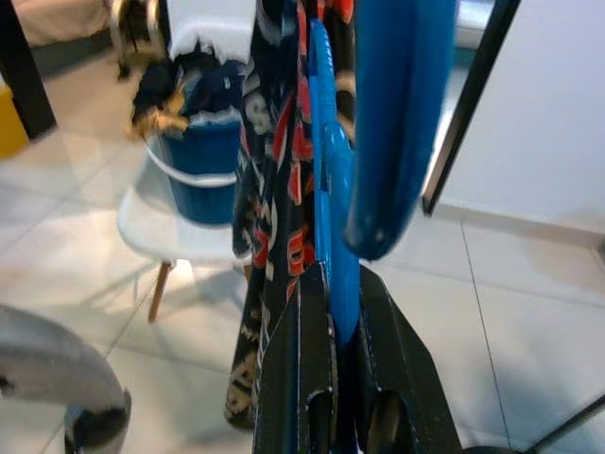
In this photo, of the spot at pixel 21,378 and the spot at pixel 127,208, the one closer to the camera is the spot at pixel 21,378.
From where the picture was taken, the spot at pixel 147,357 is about 98.9 centimeters away.
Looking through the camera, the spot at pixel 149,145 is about 85.2 centimeters away.
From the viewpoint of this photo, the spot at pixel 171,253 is 86.0 centimeters away.
